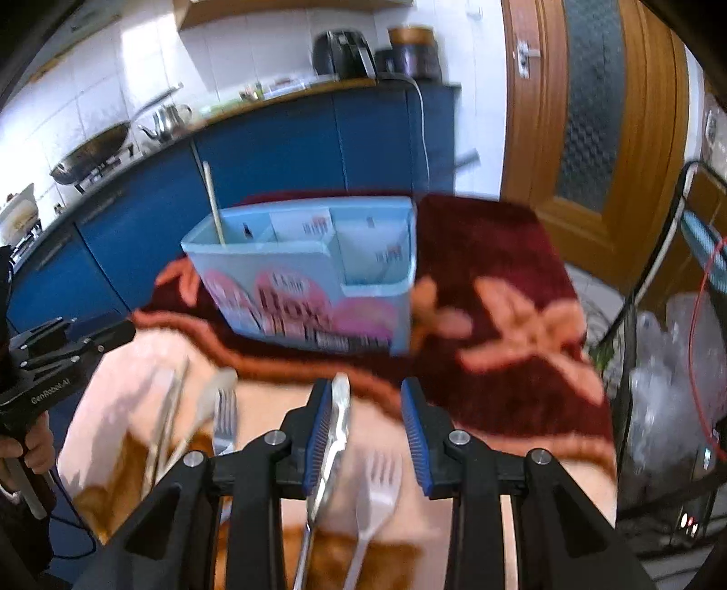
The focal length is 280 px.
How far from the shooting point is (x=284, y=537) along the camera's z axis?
135 millimetres

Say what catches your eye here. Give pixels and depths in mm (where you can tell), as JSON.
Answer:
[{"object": "silver knife", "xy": [335, 436]}, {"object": "fork", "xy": [373, 490], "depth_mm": 156}]

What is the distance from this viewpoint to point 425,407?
0.312 ft

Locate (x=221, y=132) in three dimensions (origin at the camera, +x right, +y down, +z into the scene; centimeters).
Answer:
(-37.9, -48.3, 54.9)

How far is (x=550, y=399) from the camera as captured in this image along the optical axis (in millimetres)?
176

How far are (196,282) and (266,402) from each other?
228 mm

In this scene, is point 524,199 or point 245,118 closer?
point 245,118

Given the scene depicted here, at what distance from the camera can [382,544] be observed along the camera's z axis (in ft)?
0.425

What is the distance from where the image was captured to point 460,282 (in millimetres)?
276

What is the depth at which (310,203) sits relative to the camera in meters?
0.211

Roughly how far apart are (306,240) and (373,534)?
0.755 ft

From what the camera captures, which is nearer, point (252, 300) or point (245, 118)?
point (252, 300)

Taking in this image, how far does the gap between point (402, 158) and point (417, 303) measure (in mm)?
1040

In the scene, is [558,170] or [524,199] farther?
[524,199]

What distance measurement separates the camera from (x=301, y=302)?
0.202 meters

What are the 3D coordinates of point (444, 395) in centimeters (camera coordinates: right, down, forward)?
(5.9, 5.9, 19.6)

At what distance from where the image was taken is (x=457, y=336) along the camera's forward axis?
0.249 meters

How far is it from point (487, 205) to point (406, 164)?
0.858 m
